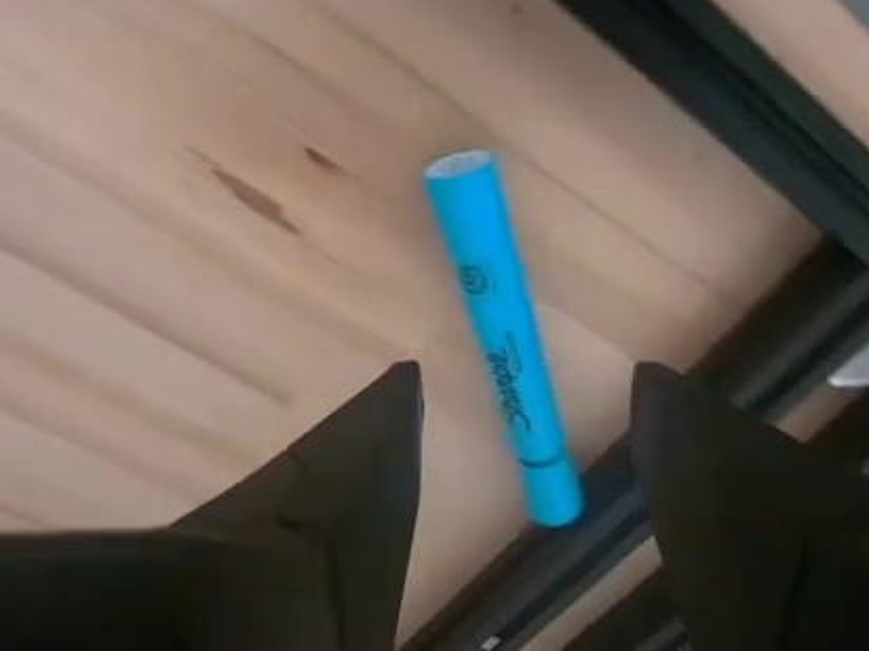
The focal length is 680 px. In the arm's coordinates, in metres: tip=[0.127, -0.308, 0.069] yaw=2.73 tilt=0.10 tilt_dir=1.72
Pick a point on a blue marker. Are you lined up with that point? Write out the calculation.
Blue marker: pixel (460, 180)
Going straight down, the gripper lands at: (495, 242)
Error right in the image ≈ -0.009 m
Error up in the image ≈ 0.016 m
Image right, in the arm's axes = (cos(yaw), sin(yaw)) = (cos(2.73), sin(2.73)) = (-0.916, 0.400)
Image up, in the arm's axes = (-sin(yaw), cos(yaw)) = (-0.400, -0.916)
Move = error right × image right + error up × image up = -0.009 × (-0.916, 0.400) + 0.016 × (-0.400, -0.916) = (0.002, -0.018) m
Target = tip + move = (0.127, -0.308) + (0.002, -0.018) = (0.129, -0.326) m
Length of the move = √(0.002² + (-0.018)²) = 0.018 m
Lined up (within 0.02 m)? 0.018 < 0.02, so yes
